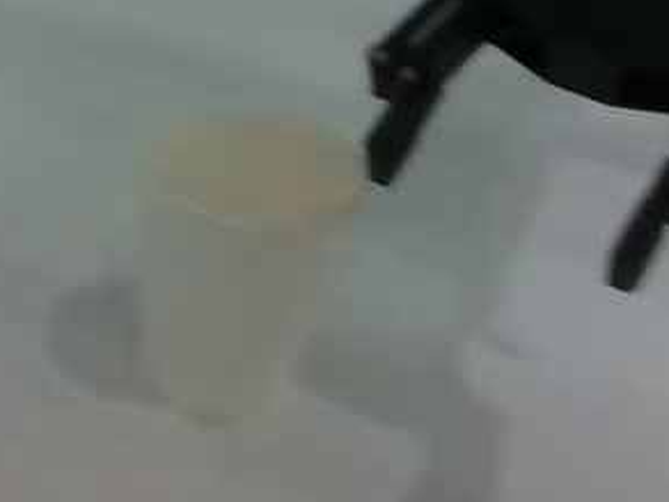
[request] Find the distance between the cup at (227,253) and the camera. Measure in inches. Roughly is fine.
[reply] 16 in
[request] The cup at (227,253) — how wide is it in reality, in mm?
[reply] 58 mm
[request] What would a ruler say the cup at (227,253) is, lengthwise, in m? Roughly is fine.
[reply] 0.10 m
